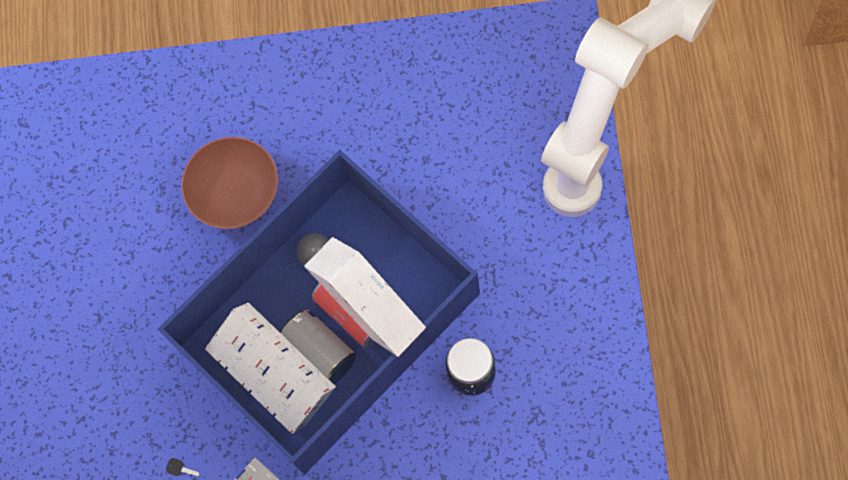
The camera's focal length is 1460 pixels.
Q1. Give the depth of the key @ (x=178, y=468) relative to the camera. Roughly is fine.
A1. Roughly 2.3 m from the viewpoint.

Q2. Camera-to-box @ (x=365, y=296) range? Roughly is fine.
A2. Somewhere near 2.1 m.

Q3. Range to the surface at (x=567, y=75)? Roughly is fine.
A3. Roughly 2.4 m.

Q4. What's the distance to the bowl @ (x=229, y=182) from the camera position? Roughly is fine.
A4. Estimated at 2.4 m.

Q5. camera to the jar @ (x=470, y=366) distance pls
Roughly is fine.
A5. The camera is 2.2 m from the jar @ (x=470, y=366).

